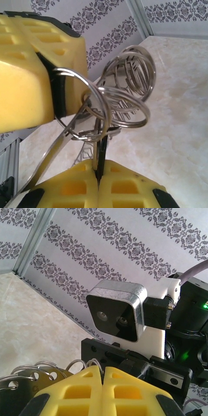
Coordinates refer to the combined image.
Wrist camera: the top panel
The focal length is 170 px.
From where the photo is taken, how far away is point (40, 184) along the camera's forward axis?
0.216ft

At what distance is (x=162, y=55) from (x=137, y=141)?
1.093ft

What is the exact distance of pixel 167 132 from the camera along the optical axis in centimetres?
35.9

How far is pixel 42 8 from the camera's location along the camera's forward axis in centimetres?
58.5

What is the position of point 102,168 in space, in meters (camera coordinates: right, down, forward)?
(-0.001, 0.030, 0.079)

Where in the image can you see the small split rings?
(133, 75)

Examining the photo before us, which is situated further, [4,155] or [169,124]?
[4,155]

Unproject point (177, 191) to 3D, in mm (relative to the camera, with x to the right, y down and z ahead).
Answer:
(117, 140, 272)

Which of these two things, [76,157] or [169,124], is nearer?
[169,124]

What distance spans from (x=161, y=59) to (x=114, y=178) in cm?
54.9

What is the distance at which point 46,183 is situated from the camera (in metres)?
0.067

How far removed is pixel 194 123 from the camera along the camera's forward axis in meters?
0.340

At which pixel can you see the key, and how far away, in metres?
(99, 149), 0.081 metres

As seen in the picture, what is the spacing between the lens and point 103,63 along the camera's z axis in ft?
2.471

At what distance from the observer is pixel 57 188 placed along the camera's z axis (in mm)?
64

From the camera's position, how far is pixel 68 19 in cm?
63.3

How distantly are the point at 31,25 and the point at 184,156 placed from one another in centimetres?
31.4

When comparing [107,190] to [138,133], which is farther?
[138,133]

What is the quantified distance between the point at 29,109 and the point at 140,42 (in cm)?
81.4
